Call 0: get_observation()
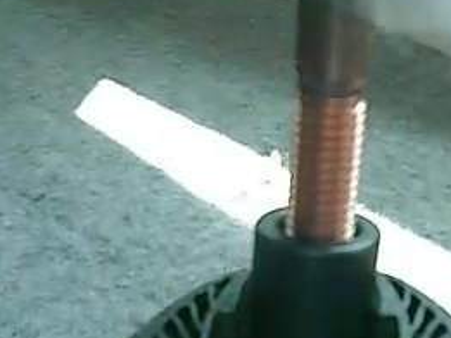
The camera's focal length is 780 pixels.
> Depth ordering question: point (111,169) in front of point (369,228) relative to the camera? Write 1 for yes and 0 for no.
0
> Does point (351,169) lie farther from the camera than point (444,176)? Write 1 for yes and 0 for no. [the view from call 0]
0
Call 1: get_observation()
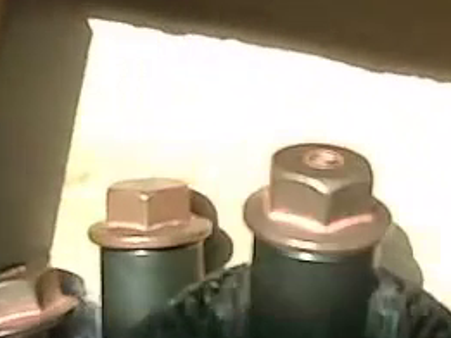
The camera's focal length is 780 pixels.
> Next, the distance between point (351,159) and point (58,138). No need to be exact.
6 cm
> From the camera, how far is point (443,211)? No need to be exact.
15 cm
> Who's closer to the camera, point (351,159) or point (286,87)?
point (351,159)
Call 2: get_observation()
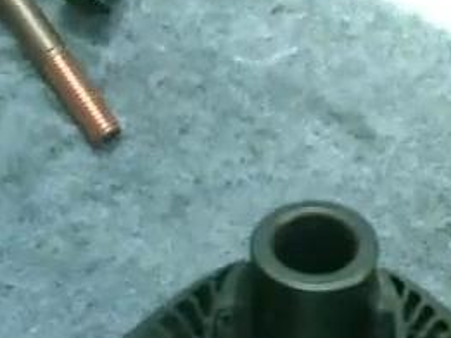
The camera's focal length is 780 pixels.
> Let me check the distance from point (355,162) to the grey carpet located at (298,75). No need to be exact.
3 cm
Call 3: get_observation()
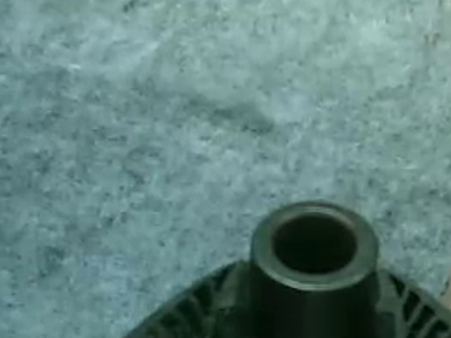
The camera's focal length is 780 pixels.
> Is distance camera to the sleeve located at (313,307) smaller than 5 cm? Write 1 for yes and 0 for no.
0
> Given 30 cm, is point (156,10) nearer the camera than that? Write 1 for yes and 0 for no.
1
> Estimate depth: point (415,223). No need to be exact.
18 cm
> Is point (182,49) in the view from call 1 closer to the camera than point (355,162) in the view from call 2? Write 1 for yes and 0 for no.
1
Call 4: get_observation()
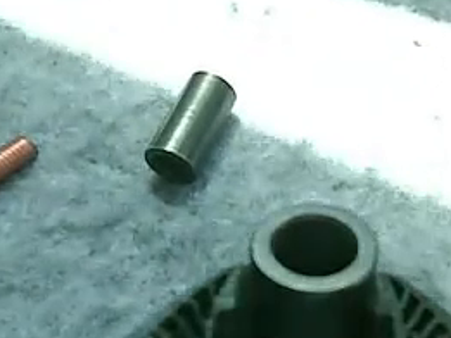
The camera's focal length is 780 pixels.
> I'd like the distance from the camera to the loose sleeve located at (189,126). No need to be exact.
25 cm
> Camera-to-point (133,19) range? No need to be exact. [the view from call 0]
58 cm
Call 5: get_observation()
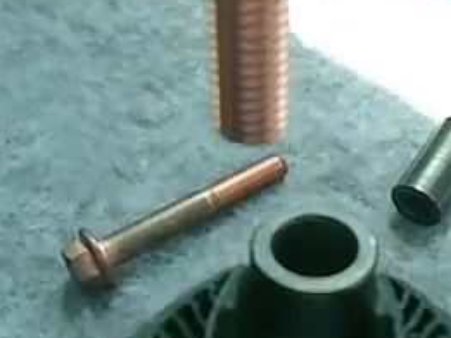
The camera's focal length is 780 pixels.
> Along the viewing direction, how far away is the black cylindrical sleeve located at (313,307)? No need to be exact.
11 cm
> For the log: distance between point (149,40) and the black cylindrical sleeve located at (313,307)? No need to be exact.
22 cm
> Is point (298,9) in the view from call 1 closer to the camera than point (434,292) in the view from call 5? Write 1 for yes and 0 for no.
1
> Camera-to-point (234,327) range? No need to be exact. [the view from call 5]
12 cm
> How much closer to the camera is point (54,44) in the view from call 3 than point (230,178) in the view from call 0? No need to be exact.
20 cm
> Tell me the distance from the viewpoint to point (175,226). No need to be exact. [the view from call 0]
37 cm
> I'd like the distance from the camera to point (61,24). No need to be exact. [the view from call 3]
21 cm
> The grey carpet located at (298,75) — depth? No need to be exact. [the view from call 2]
24 cm
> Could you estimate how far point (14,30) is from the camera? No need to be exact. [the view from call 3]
21 cm
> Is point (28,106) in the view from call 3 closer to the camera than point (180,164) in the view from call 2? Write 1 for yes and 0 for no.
1
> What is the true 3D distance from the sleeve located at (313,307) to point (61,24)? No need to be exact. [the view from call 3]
12 cm
